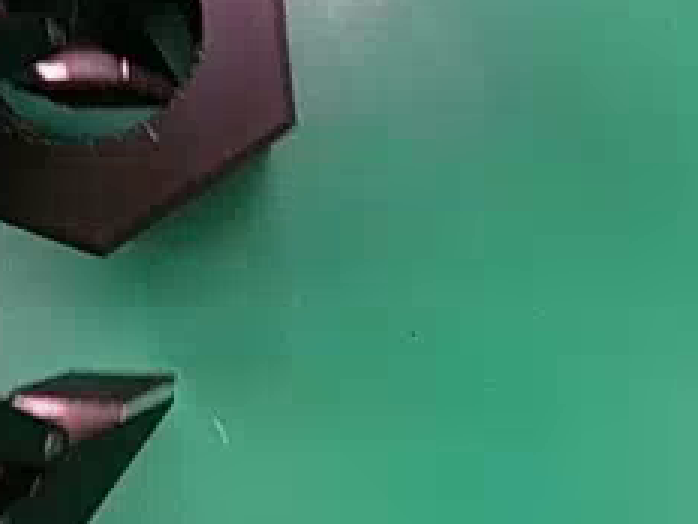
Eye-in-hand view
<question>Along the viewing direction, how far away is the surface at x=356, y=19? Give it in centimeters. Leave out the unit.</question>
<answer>20.3</answer>
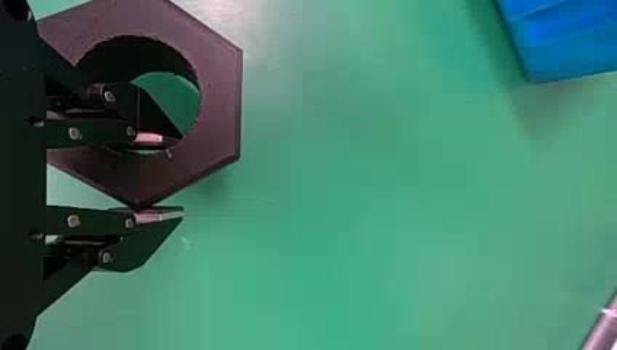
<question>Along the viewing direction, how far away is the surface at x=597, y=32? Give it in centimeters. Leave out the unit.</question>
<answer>26.4</answer>
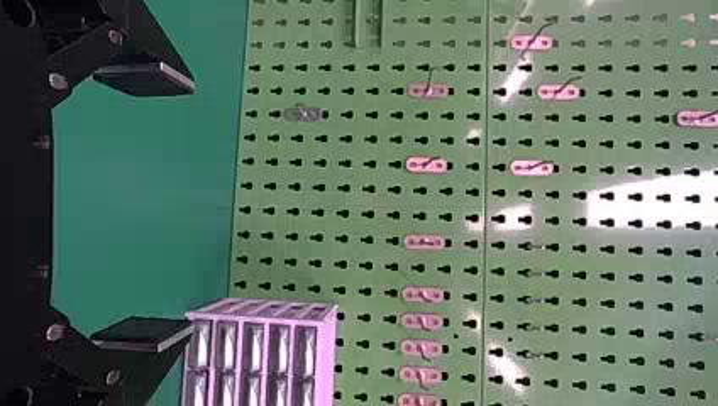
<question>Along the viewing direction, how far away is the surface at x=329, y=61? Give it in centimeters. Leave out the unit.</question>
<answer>74.4</answer>
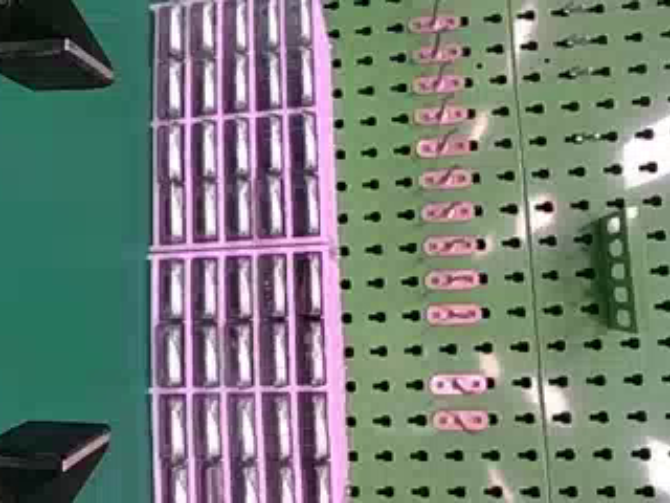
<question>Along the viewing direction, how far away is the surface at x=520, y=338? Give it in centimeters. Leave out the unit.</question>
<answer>64.3</answer>
